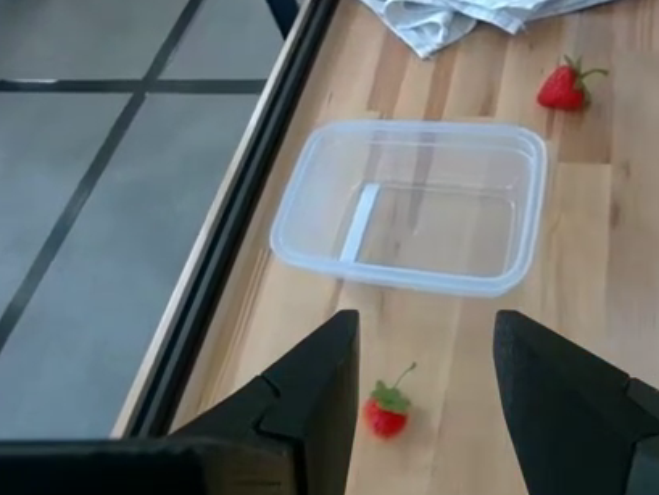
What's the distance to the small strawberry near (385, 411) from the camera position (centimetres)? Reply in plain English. The small strawberry near (385, 411) is at a depth of 31.3 centimetres.
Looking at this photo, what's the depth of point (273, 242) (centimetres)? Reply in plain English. The range from the camera to point (273, 242) is 42.0 centimetres.
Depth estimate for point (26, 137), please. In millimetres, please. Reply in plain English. The camera is separated from point (26, 137) by 2209 millimetres.
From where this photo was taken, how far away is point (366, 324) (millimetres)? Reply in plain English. Relative to the camera, point (366, 324) sits at a depth of 359 millimetres.
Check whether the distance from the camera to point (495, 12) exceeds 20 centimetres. yep
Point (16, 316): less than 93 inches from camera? yep
